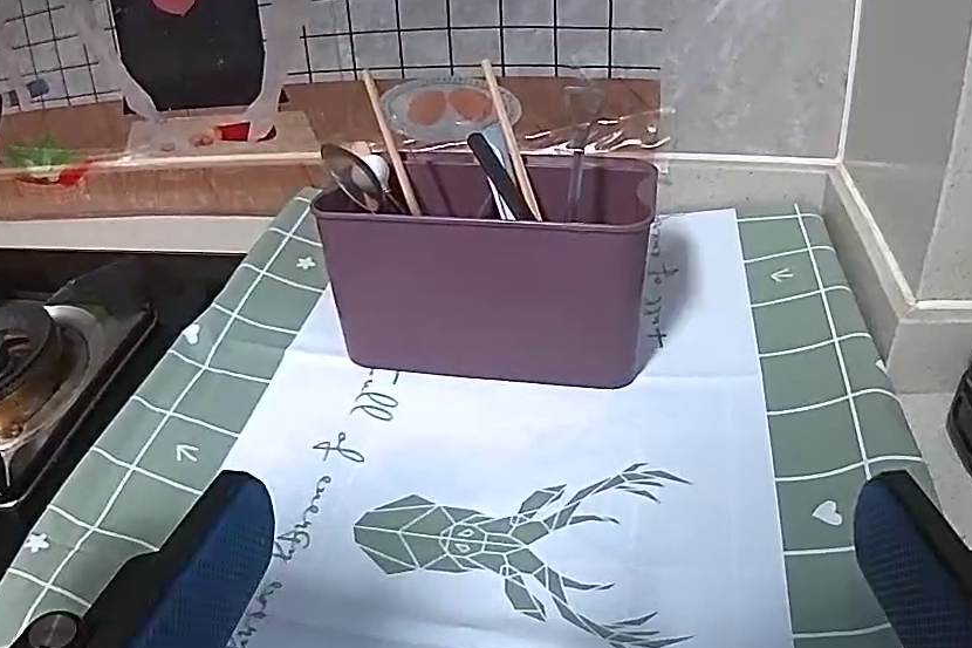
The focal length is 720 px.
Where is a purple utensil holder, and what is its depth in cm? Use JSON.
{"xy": [459, 291], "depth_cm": 39.6}
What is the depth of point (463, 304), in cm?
40.0
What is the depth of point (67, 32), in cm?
54.2
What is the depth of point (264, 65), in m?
0.552
